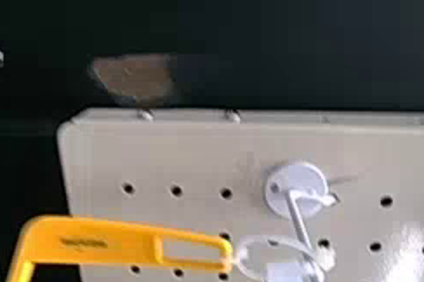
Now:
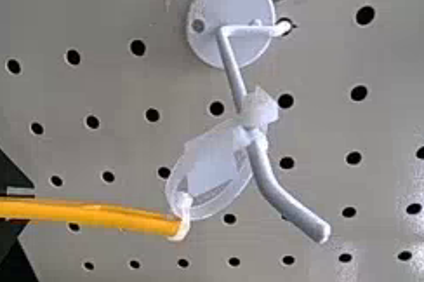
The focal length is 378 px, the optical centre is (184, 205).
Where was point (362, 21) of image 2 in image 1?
[383, 205]
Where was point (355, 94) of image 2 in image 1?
[372, 247]
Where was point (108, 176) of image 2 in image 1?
[178, 272]
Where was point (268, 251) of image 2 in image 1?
out of view
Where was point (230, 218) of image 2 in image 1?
out of view
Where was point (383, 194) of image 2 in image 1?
out of view
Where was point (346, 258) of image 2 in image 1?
out of view
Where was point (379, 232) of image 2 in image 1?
out of view
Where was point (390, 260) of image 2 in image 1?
out of view
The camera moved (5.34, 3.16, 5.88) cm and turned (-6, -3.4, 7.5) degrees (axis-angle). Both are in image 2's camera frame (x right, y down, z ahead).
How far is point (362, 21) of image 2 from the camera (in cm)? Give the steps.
In image 1: (383, 205)
Lens distortion: small
Without the rotation = (383, 205) rotated by (6, 3.4, -7.5) degrees = (410, 136)
Parallax in y = 136 - 21 = 115 px
Pixels from centre = 136 - 205 = -69 px
Depth = (focal length × move down - pixels from centre × move ahead) / parallax = (378 × 3.16 - (-69) × 5.88) / 115 = (1194.48 - (-405.72)) / 115 = 1600.2 / 115 = 13.9 cm
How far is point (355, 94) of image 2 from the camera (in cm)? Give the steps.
In image 1: (372, 247)
Lens distortion: small
Without the rotation = (372, 247) rotated by (6, 3.4, -7.5) degrees = (402, 181)
Parallax in y = 181 - 94 = 87 px
Pixels from centre = 181 - 205 = -24 px
Depth = (focal length × move down - pixels from centre × move ahead) / parallax = (378 × 3.16 - (-24) × 5.88) / 87 = (1194.48 - (-141.12)) / 87 = 1335.6 / 87 = 15.4 cm
